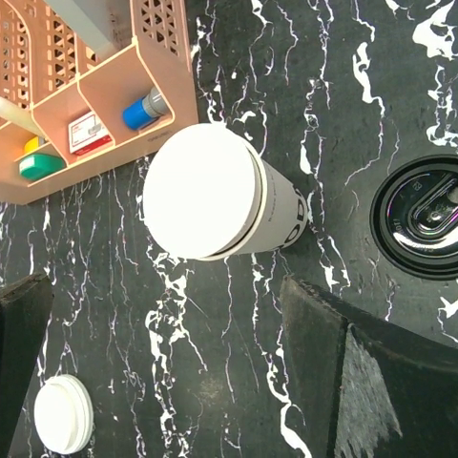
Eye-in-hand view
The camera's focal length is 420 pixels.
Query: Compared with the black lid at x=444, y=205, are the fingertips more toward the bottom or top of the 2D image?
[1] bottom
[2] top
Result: 1
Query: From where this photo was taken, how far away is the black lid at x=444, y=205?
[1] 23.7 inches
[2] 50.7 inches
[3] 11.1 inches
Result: 3
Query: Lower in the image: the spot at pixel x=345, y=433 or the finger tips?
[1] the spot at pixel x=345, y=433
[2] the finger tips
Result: 1
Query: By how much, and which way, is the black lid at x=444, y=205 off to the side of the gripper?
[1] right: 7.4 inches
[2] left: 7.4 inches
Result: 1
